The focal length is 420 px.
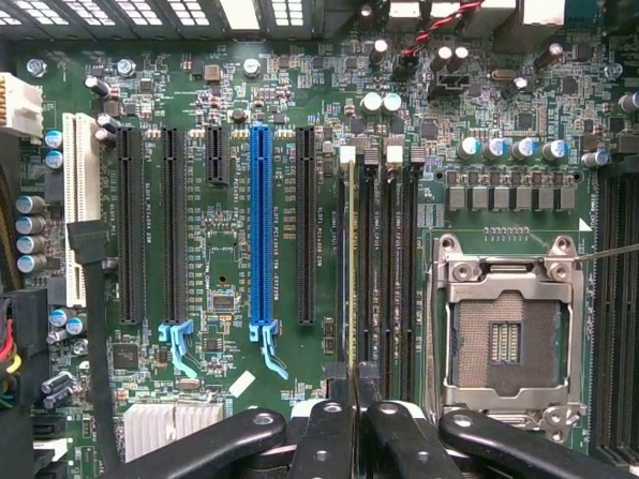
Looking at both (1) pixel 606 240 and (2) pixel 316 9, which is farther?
(1) pixel 606 240

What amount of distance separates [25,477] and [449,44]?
0.27 meters

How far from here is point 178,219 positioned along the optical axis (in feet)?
0.64

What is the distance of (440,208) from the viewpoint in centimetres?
20.0

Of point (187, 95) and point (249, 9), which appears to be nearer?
point (249, 9)

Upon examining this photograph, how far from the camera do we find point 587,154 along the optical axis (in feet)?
0.65

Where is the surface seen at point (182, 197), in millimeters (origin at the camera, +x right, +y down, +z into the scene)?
(-64, -19, 197)

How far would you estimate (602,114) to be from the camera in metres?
0.20

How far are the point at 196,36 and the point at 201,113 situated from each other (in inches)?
1.35

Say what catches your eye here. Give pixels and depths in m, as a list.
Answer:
- square metal processor socket (505, 326): 0.199 m
- ram (352, 262): 0.192 m
- big green board (226, 90): 0.198 m

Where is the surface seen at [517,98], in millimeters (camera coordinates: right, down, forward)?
(94, -67, 199)

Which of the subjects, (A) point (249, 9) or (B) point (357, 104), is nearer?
(A) point (249, 9)

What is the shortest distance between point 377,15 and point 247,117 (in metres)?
0.08

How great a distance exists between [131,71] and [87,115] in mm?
30

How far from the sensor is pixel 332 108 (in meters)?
0.20

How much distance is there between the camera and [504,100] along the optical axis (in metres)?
0.20

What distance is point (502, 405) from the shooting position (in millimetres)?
199

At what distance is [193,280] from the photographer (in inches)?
7.91
